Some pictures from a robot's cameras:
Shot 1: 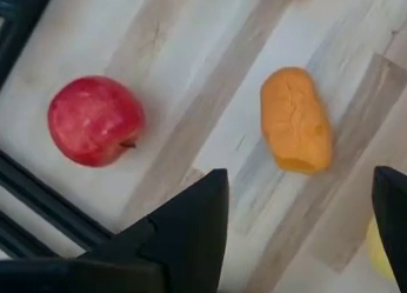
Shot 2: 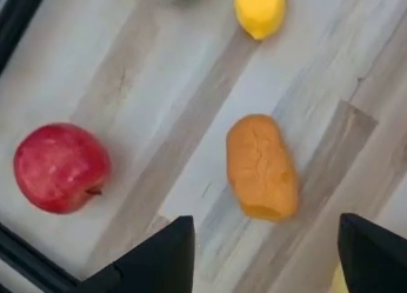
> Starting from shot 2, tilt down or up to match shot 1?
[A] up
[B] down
[B] down
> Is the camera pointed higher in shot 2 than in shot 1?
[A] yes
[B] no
[A] yes
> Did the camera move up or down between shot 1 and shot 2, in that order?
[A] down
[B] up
[B] up
